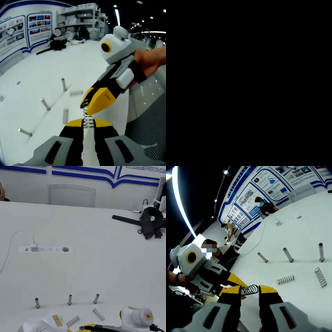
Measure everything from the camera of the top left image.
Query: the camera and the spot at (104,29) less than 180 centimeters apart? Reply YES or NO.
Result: NO
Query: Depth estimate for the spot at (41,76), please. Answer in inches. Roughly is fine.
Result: 15 inches
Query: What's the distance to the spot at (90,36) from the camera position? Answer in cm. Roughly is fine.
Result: 208 centimeters
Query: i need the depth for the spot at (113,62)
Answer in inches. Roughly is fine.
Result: 6 inches
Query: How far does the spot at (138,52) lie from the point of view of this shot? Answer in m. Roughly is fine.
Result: 0.12 meters
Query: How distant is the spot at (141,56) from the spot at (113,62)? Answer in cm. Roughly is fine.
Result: 8 centimeters
